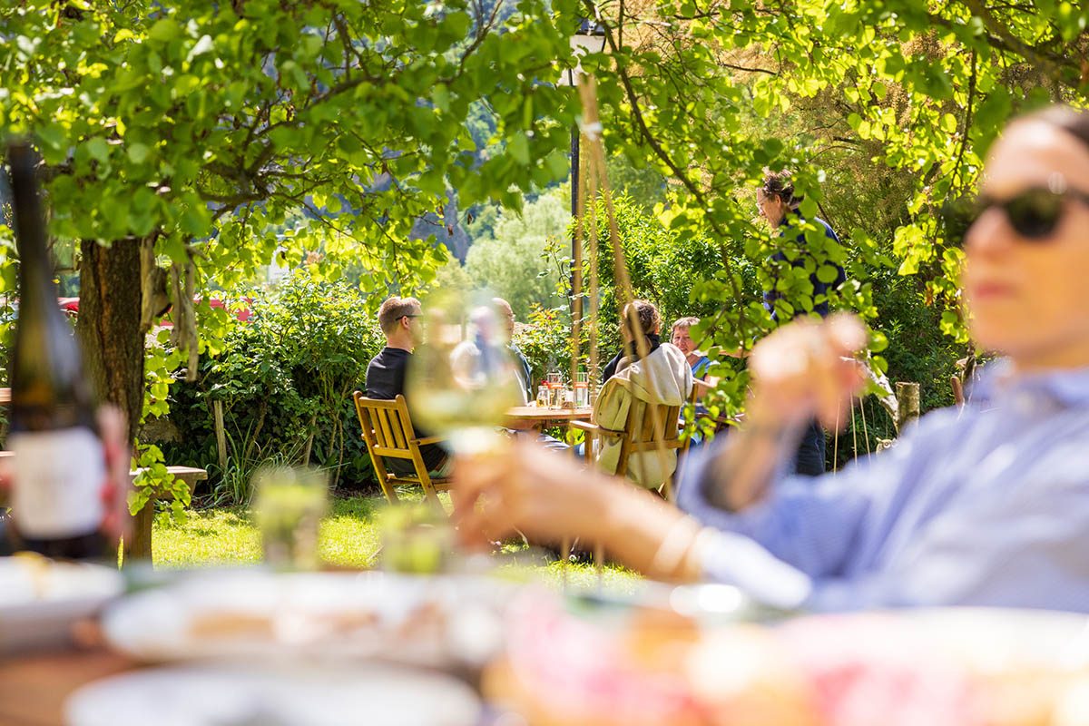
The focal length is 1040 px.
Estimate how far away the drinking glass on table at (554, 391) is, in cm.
677.7
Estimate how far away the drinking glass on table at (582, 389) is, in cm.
648.0
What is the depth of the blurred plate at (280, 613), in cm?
92.1
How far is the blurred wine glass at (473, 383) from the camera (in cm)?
103.6
